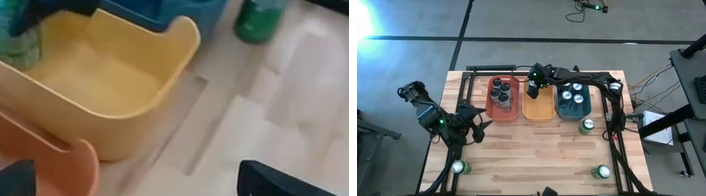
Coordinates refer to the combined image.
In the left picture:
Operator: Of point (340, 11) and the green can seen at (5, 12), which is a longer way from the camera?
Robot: Point (340, 11) lies farther out.
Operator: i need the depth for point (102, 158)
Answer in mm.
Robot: Around 436 mm.
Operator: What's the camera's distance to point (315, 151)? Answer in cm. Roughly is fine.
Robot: Point (315, 151) sits about 52 cm away.
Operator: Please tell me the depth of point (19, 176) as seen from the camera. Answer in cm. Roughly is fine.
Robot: 9 cm from the camera.
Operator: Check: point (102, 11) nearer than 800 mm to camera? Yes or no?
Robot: Yes.
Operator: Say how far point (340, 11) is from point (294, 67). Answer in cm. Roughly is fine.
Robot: About 18 cm.
